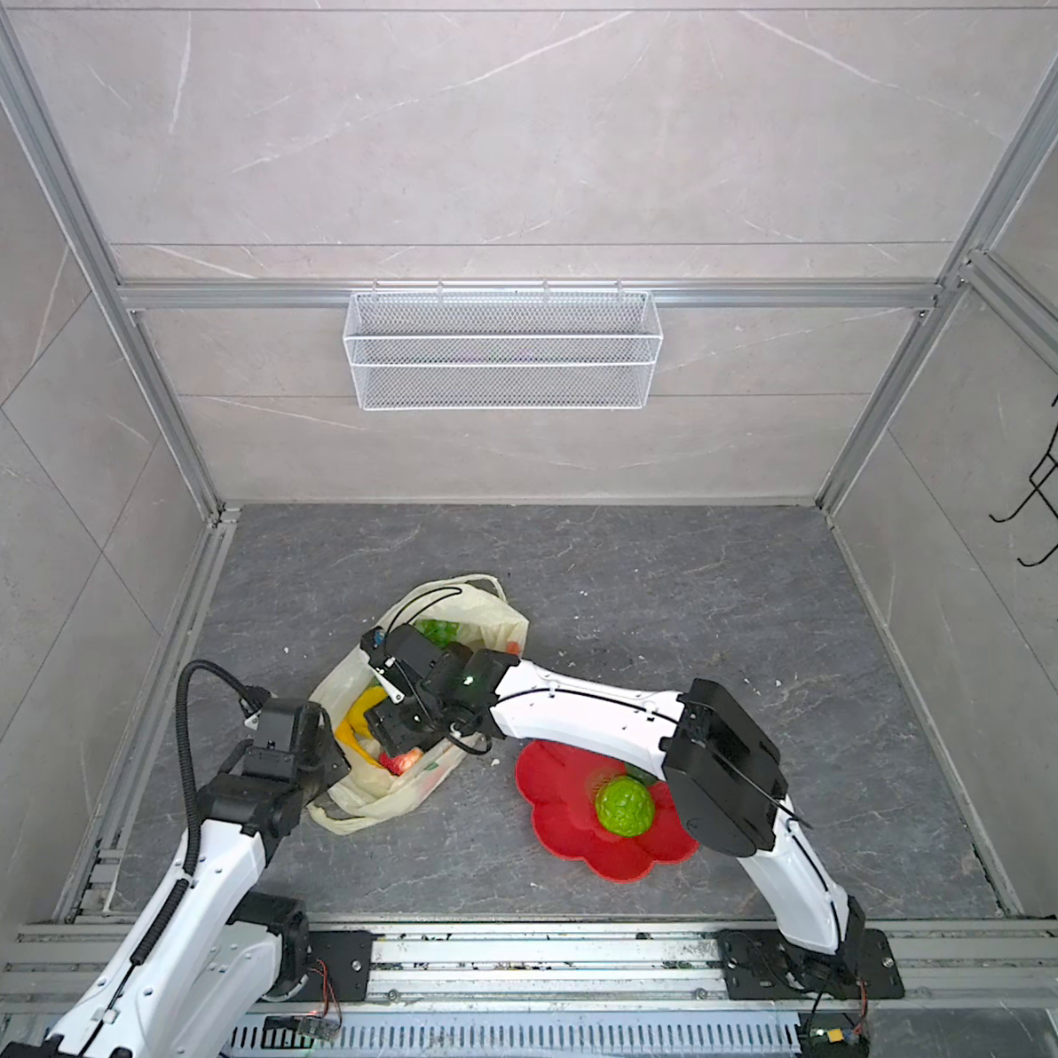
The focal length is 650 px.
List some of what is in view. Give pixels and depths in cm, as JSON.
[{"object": "aluminium base rail", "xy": [406, 989], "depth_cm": 74.1}]
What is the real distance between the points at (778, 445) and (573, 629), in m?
0.518
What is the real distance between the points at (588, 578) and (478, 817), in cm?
44.7
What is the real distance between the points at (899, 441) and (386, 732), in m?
0.959
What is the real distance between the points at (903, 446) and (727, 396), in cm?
30.4
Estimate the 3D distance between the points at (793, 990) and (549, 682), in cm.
48.5
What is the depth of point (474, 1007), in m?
0.727
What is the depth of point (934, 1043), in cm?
70.7
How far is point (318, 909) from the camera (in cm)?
79.4
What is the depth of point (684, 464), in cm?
121.1
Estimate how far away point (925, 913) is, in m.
0.794
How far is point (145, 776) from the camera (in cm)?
91.1
